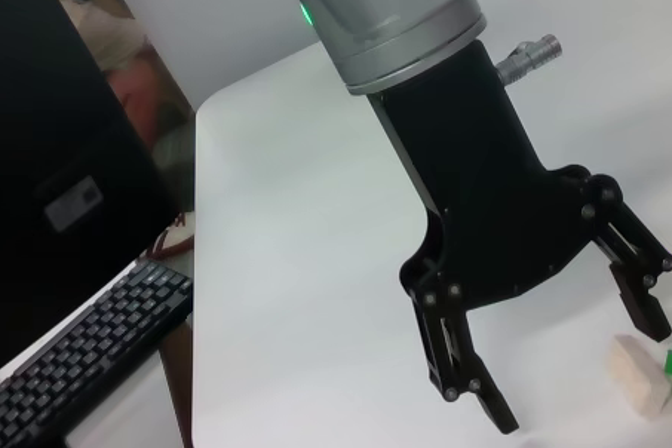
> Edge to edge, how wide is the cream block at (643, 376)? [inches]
0.8 in
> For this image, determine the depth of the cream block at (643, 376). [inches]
14.3 in
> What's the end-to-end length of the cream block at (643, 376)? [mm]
38 mm
